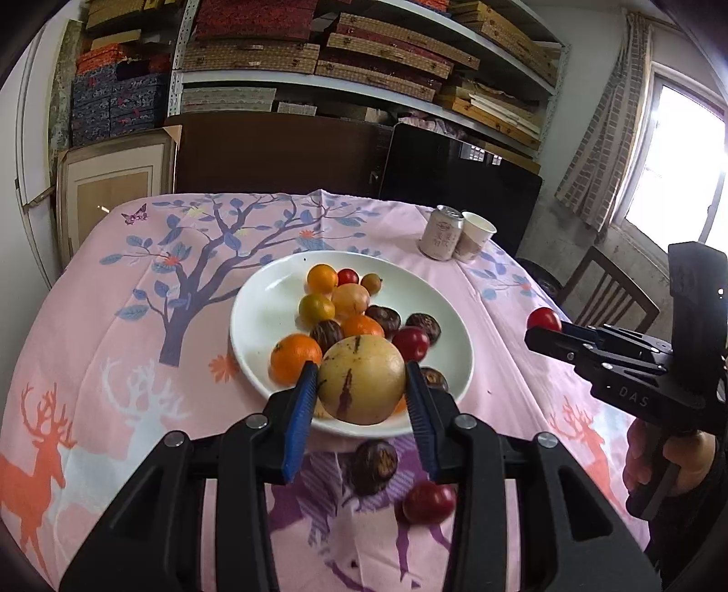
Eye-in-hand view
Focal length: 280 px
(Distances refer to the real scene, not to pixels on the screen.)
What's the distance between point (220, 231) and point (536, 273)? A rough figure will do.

155 cm

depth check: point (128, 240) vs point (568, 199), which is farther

point (568, 199)

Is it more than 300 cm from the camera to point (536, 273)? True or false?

false

